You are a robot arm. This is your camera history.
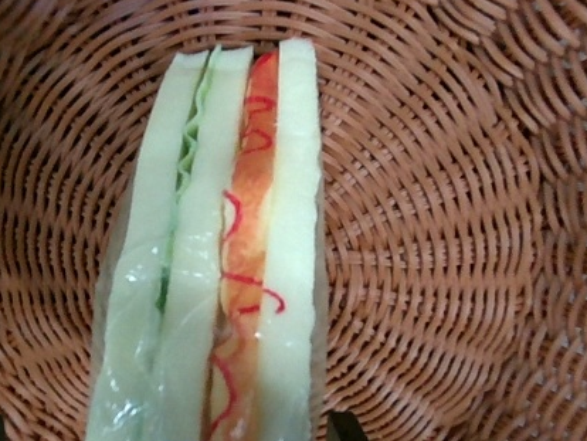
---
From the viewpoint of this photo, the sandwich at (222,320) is 12.9 cm away.
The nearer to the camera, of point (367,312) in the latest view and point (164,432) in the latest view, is point (164,432) in the latest view.
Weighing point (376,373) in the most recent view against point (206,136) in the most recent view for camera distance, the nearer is point (206,136) in the most recent view.
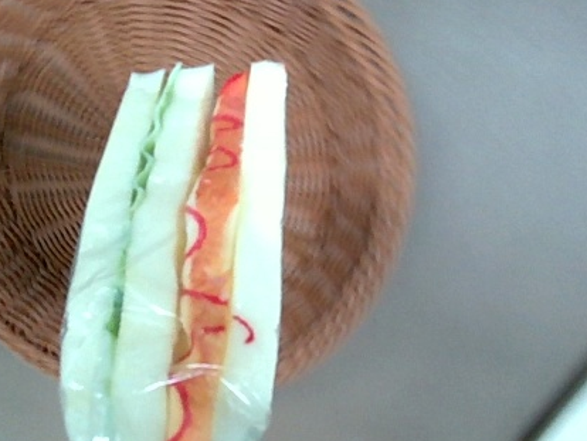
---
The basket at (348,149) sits 33.0 cm from the camera.
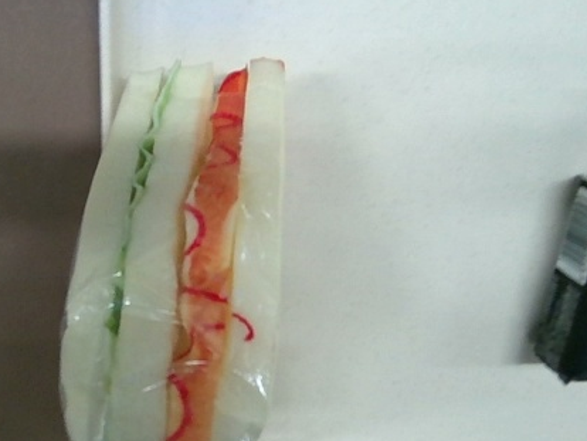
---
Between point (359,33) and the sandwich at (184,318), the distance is 12.1 cm.
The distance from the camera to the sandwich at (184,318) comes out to 11.6 cm.
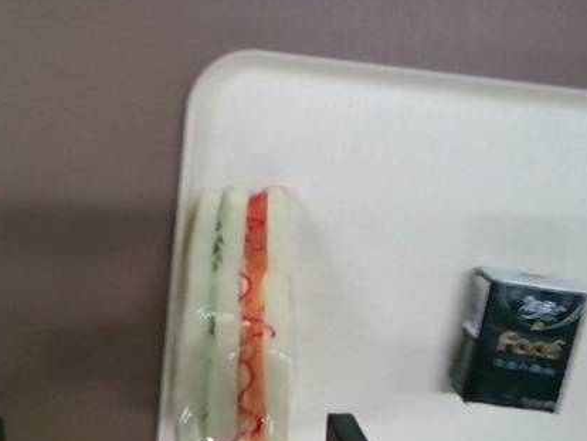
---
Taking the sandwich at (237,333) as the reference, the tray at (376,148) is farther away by 5.9 cm.
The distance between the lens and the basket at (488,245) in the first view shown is 20.7 cm.
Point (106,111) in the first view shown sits 19.8 cm from the camera.
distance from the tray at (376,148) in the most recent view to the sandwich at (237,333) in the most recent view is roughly 12.9 cm
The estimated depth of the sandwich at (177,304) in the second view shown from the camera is 11.8 cm.
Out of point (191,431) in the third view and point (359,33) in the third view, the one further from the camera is point (359,33) in the third view.
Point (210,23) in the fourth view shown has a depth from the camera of 28.9 cm.
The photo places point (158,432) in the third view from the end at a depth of 10.5 cm.
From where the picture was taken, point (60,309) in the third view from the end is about 35.8 cm away.
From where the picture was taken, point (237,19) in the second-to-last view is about 18.5 cm away.
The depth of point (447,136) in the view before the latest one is 20.4 cm.
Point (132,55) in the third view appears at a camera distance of 18.4 cm.
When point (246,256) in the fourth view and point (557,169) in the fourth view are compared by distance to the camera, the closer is point (246,256) in the fourth view.
